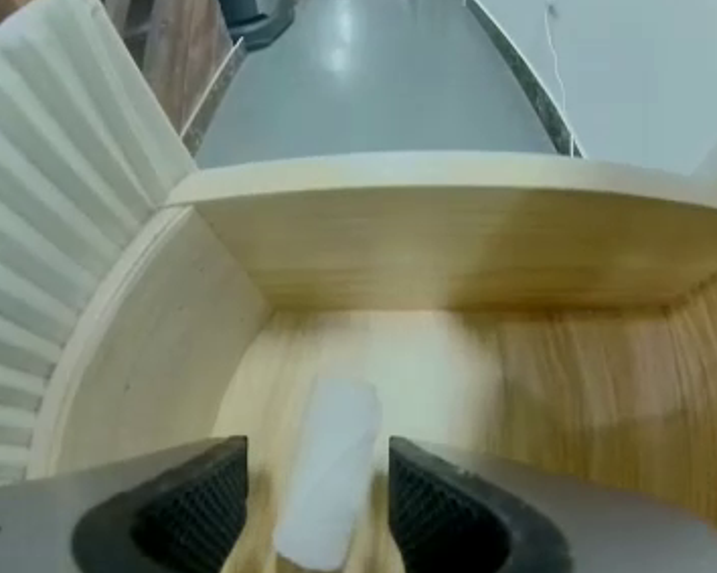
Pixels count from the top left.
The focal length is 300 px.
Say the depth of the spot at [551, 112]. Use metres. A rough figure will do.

Approx. 0.95 m

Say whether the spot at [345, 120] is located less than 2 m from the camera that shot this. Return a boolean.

True

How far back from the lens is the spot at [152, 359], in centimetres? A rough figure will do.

Approx. 10 cm

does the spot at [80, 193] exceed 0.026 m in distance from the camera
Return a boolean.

True

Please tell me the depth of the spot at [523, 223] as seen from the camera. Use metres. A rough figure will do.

Approx. 0.10 m

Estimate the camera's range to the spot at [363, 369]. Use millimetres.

Approx. 163 mm

